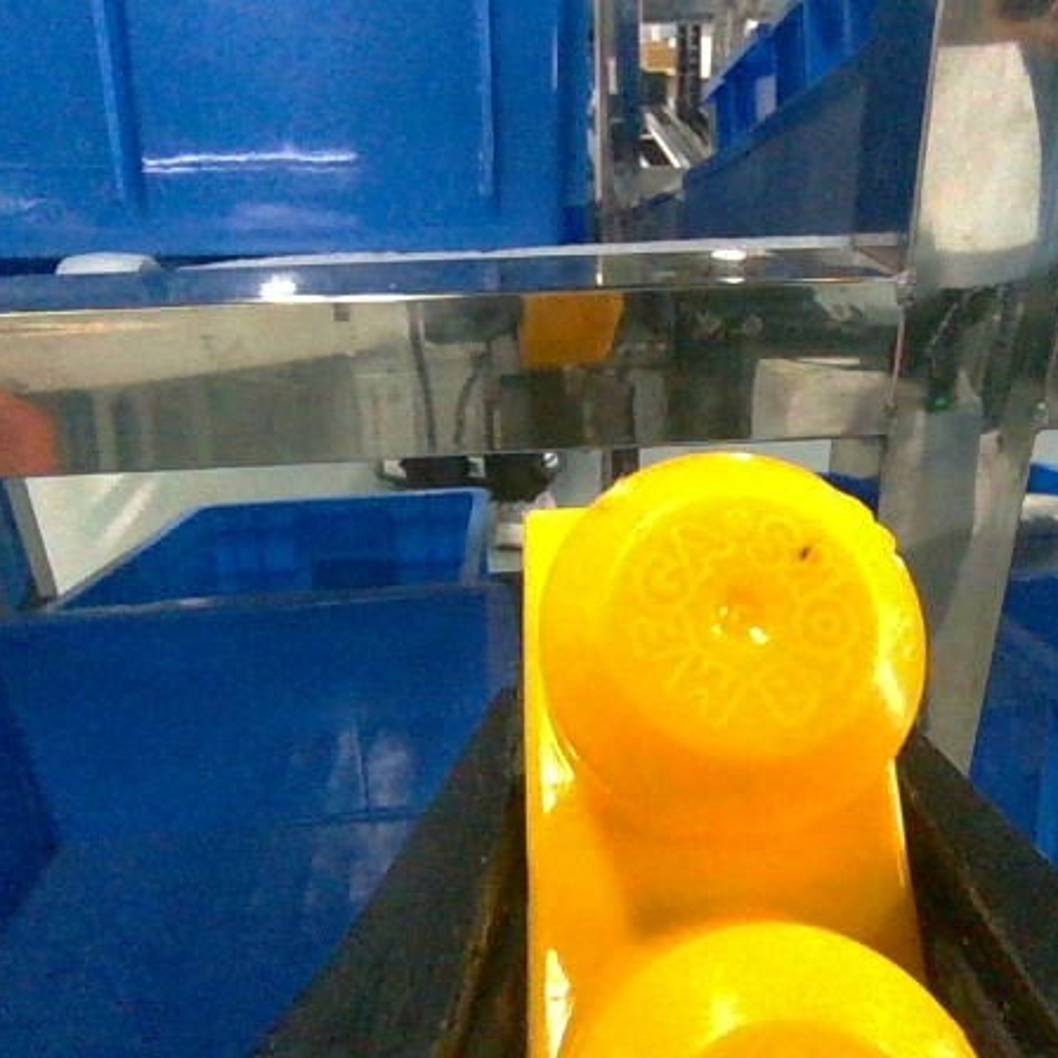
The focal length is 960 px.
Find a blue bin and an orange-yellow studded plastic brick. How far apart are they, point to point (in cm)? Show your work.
Blue bin: at (412, 537), depth ≈ 108.7 cm
Orange-yellow studded plastic brick: at (726, 662), depth ≈ 6.4 cm
Gap across the image ≈ 21.9 cm
Depth gap = 108.7 - 6.4 = 102.3 cm
Total distance = sqrt(gap across the image^2 + depth gap^2) = sqrt(21.9^2 + 102.3^2) = 104.6 cm
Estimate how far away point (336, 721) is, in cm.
65.8
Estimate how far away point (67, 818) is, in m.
0.656
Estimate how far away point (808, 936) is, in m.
0.062
